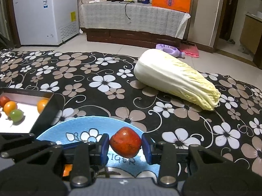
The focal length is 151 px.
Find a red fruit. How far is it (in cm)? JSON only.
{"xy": [125, 142], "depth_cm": 13.2}
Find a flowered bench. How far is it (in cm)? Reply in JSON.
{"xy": [81, 73], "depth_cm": 39.7}
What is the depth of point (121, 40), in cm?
170.4
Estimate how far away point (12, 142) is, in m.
0.113
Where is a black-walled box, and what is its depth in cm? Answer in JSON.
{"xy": [45, 115], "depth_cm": 23.6}
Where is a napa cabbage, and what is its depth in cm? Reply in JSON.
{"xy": [176, 79], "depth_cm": 29.2}
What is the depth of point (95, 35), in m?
1.754
